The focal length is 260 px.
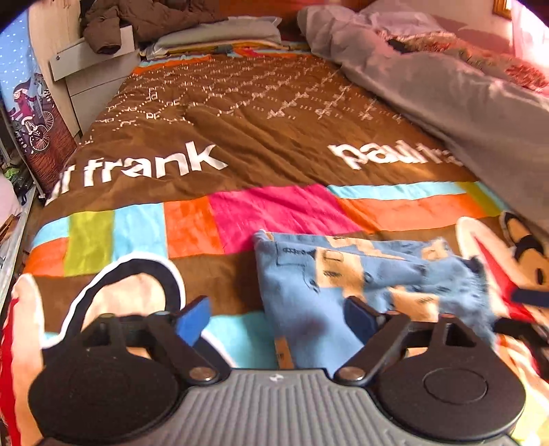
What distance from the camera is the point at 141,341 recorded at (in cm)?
7.6

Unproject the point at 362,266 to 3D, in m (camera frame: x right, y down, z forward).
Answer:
(0.072, 0.024, 0.204)

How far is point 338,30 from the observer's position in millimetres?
760

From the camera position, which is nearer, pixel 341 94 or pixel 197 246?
pixel 197 246

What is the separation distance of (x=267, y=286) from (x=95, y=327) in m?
0.137

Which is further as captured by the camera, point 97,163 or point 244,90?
point 244,90

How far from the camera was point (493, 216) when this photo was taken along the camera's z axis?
1.047 feet

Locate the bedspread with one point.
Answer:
(240, 144)

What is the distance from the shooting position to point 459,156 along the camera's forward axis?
0.408 metres

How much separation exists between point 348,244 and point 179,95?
1.666 ft

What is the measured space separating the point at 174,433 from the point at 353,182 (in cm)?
34.0

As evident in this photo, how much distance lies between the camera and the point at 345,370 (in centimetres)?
6.0

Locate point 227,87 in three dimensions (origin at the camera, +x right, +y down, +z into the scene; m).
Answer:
(-0.125, -0.377, 0.550)

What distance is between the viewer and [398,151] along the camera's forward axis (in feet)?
1.310

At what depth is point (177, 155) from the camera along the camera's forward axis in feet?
1.107

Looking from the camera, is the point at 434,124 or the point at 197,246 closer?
the point at 197,246

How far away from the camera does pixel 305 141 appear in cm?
38.8

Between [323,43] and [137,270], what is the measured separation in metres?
1.090
